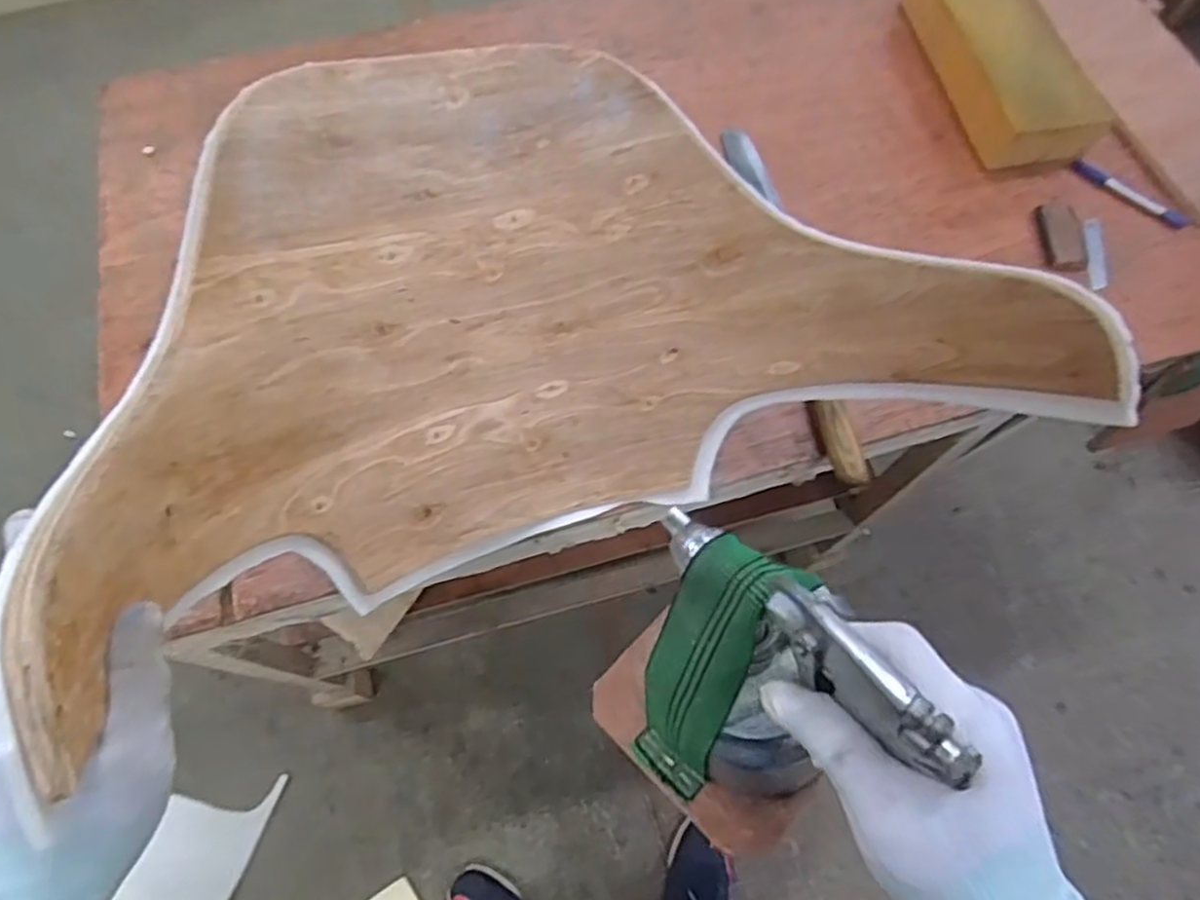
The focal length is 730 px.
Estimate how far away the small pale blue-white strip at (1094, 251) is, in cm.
79.5
